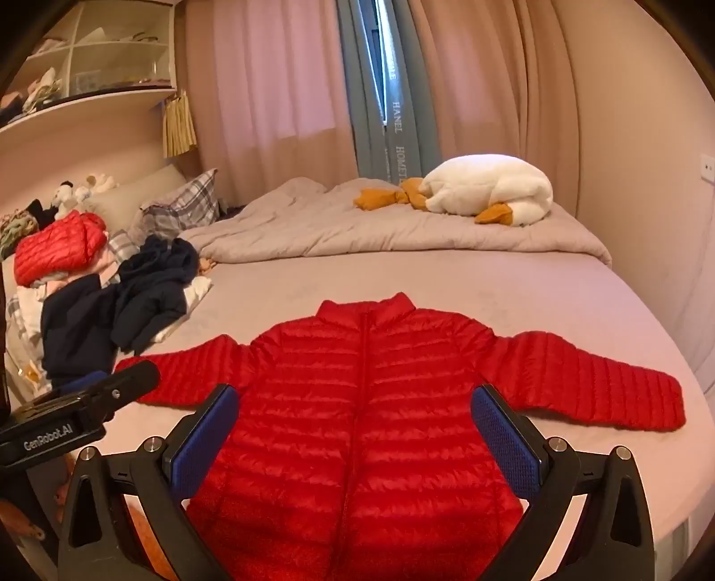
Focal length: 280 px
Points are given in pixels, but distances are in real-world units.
The straight-line distance between the spot at 209,176 and the spot at 182,132 is 16 inches.
A straight line from the spot at 455,367 to the spot at 536,237 would be 24 inches long.
The camera's distance to the spot at 182,132 comes out to 45 inches.
